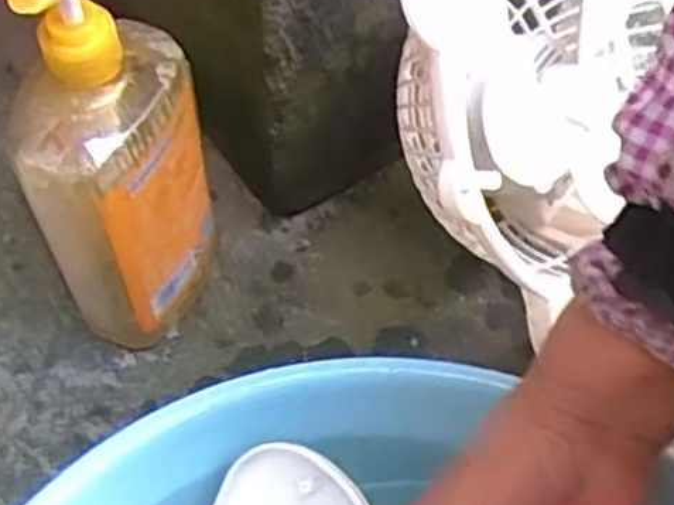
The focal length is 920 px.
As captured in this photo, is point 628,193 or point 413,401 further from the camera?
point 413,401

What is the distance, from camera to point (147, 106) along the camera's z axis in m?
0.46

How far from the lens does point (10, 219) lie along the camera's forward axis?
0.65 m

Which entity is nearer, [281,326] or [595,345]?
[595,345]

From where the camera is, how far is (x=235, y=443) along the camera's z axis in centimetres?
42.3

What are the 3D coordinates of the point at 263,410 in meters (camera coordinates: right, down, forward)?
(-0.034, 0.073, 0.422)

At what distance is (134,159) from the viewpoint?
458 mm

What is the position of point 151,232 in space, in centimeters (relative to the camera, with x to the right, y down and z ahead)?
(-10.2, -1.1, 50.6)

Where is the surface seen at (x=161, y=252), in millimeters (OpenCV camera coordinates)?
(-102, 0, 529)

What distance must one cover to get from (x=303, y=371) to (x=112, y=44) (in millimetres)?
177

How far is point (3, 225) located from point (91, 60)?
26.4 centimetres

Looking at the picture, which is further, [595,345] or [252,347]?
[252,347]

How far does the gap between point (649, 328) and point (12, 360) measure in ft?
1.36

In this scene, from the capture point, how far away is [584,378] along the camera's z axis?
34.0 centimetres

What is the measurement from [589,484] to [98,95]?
11.07 inches

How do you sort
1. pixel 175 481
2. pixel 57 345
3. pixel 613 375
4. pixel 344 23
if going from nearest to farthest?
pixel 613 375 < pixel 175 481 < pixel 344 23 < pixel 57 345

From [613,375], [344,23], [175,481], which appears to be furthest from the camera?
[344,23]

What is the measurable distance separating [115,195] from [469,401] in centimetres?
20.1

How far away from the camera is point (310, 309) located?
0.60 meters

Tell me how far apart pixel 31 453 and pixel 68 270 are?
11.4cm

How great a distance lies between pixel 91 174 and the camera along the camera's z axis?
1.436ft

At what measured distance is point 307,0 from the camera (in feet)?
1.62

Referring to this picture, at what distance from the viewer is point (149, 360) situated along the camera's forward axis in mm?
580
